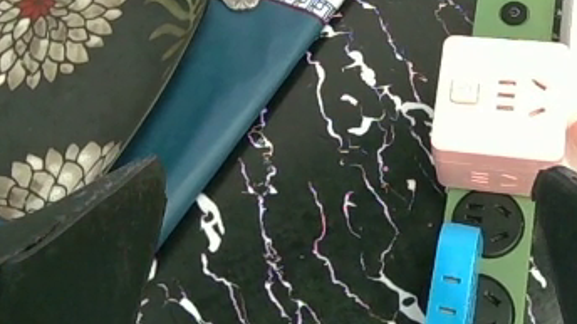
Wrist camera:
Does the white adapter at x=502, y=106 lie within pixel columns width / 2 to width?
yes
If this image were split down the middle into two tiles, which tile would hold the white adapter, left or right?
right
